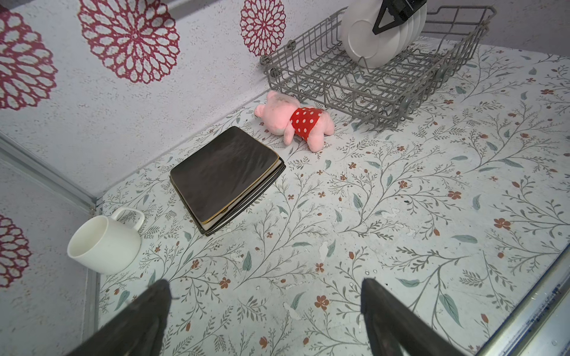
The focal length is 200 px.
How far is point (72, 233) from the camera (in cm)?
52.3
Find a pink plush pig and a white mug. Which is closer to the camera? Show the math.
Pink plush pig: pixel (293, 120), depth ≈ 48.1 cm
White mug: pixel (104, 246), depth ≈ 36.9 cm
Depths: 36.9 < 48.1
Closer to the camera: white mug
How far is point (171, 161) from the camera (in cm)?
60.9
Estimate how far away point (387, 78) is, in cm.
57.2
